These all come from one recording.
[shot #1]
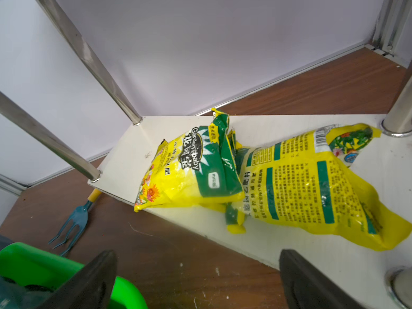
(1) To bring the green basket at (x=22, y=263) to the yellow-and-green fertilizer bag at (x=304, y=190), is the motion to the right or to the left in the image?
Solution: right
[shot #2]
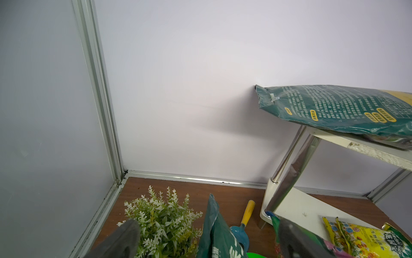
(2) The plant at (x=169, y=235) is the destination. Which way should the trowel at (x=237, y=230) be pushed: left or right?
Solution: left
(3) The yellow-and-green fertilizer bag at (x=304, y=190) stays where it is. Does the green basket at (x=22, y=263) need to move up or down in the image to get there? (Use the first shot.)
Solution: up
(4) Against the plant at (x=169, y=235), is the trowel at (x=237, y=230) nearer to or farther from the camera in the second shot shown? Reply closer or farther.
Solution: farther
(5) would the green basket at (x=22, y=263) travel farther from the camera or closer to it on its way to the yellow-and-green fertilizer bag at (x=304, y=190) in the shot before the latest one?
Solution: closer
